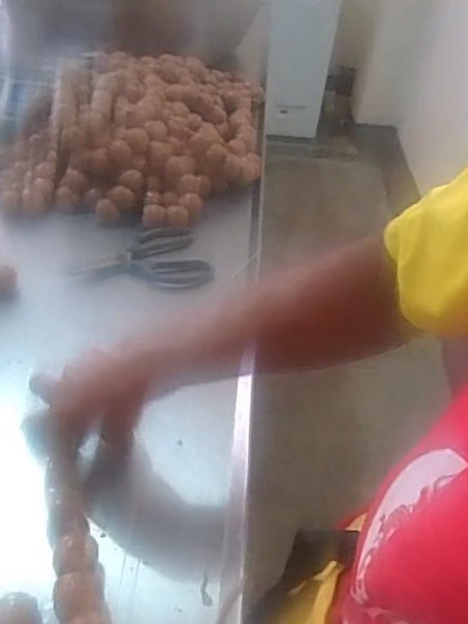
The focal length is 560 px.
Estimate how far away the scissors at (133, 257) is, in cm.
75.5
